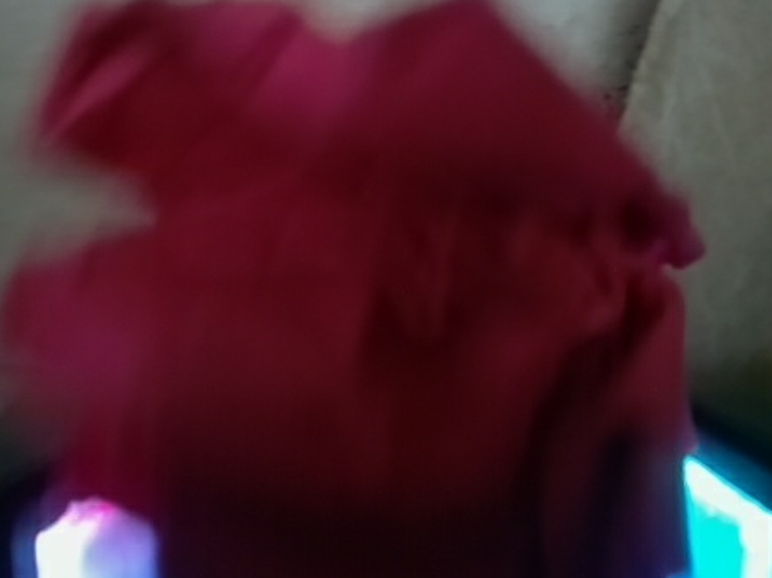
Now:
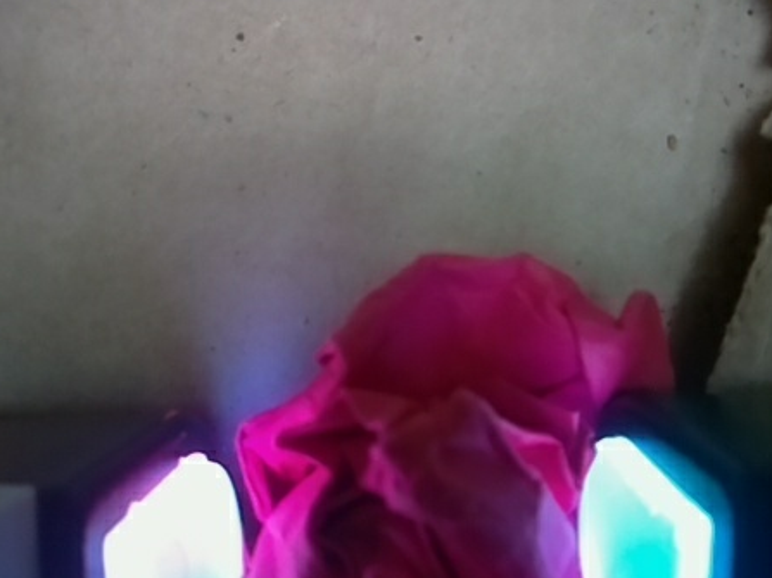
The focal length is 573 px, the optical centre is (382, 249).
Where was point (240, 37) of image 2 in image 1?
moved
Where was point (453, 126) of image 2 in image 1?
out of view
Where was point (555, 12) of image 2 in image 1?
out of view
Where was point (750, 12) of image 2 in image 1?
out of view
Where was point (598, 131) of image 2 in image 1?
out of view
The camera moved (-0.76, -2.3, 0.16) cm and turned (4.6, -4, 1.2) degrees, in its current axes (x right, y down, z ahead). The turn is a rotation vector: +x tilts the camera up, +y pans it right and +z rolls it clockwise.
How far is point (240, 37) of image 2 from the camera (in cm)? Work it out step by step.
Same point in image 1: it moved, so can't triangulate
Estimated depth ≈ 6.4 cm
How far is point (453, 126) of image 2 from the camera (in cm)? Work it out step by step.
Same point in image 1: out of view, so can't triangulate
Estimated depth ≈ 6.8 cm
